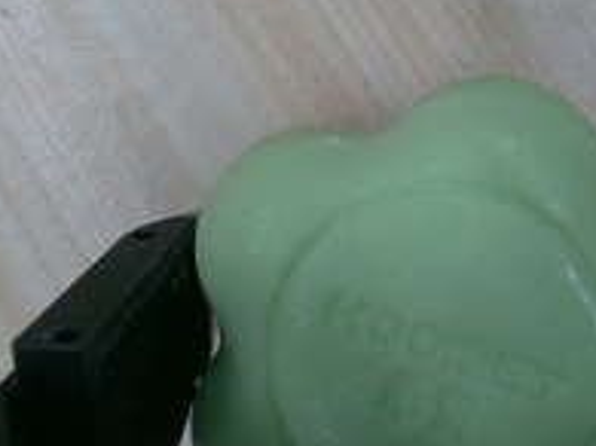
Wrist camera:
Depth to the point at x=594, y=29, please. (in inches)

3.9 in

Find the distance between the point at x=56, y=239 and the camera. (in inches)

4.5 in

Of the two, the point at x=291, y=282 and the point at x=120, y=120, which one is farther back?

The point at x=120, y=120

